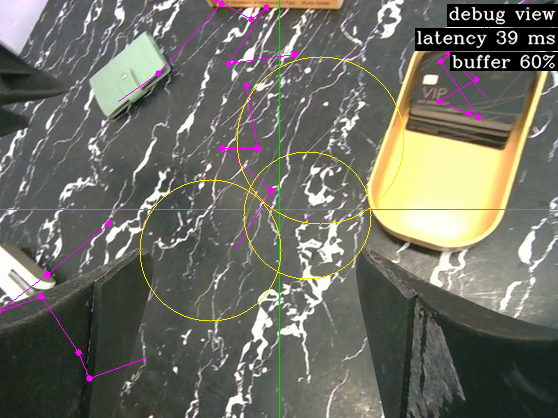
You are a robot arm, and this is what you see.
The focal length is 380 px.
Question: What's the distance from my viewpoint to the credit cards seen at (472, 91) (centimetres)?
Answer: 31.9 centimetres

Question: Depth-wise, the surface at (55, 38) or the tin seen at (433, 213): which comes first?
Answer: the tin seen at (433, 213)

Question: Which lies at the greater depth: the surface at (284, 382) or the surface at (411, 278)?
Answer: the surface at (284, 382)

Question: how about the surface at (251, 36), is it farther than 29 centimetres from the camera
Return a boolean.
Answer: true

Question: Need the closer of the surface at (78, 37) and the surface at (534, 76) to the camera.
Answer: the surface at (534, 76)

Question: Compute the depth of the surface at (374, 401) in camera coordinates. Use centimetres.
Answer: 31.5 centimetres

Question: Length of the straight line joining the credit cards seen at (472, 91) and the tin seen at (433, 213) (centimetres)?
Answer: 10.7 centimetres

